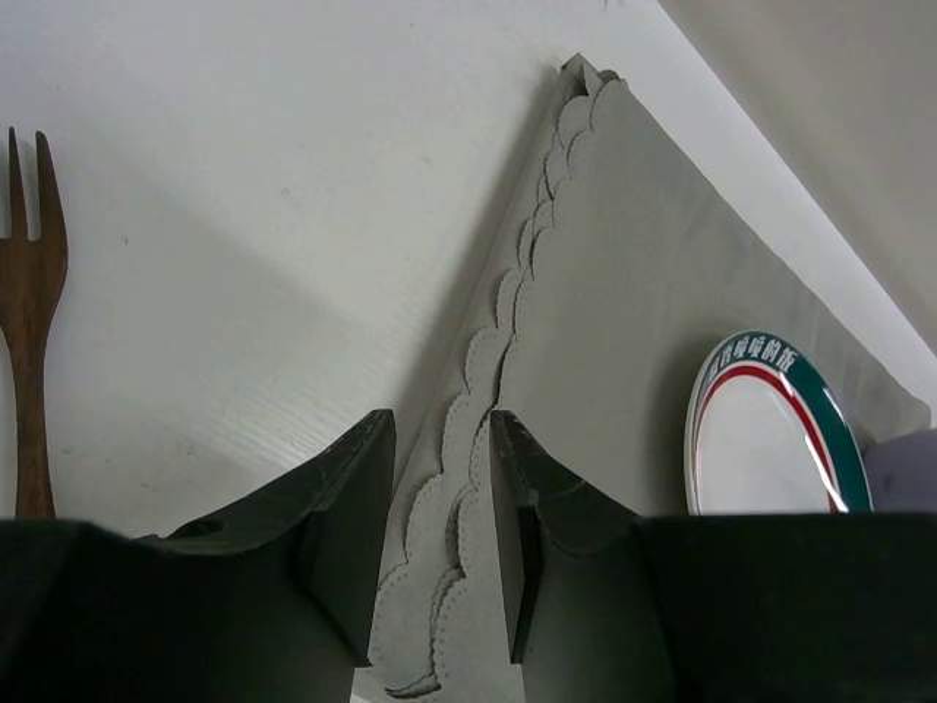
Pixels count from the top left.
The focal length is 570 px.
How far forward, along the gripper's axis, is the fork at (34,264) from the tips of the jaws? Tell me briefly.

The fork at (34,264): 4.9 cm.

Should the jaws be shifted right to match up with the fork at (34,264)? (yes/no)

No

